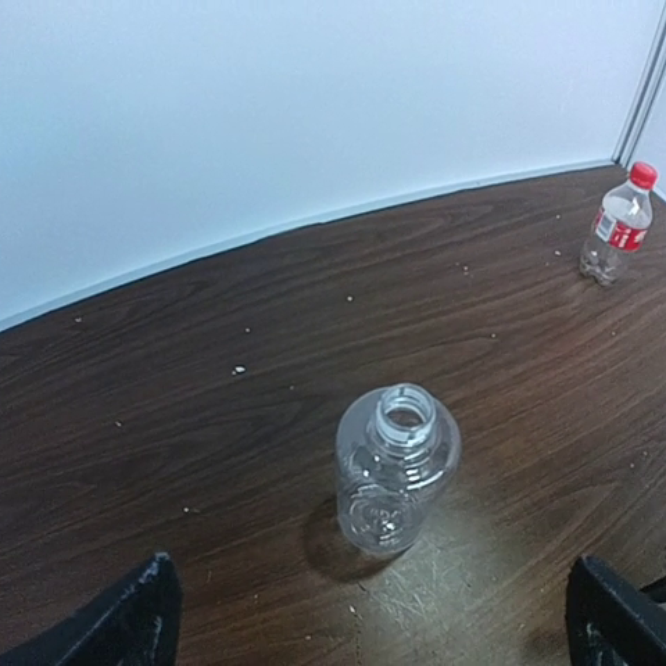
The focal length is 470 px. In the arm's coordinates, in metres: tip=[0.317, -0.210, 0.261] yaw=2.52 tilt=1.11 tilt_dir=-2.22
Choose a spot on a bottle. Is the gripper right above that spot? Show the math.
Bottle: pixel (398, 447)
Where the gripper would land: (355, 644)
Error right in the picture ≈ 0.017 m
Error up in the picture ≈ 0.083 m
Picture right, in the arm's axes = (cos(yaw), sin(yaw)) = (cos(2.52), sin(2.52)) = (-0.813, 0.582)
Picture up, in the arm's axes = (-sin(yaw), cos(yaw)) = (-0.582, -0.813)
Move = error right * picture right + error up * picture up = 0.017 * (-0.813, 0.582) + 0.083 * (-0.582, -0.813) = (-0.062, -0.058) m
Target = tip + move = (0.317, -0.210) + (-0.062, -0.058) = (0.255, -0.268) m
Distance to move = sqrt((-0.062)^2 + (-0.058)^2) = 0.085 m
Lined up (within 0.02 m)? 0.085 >= 0.02, so no
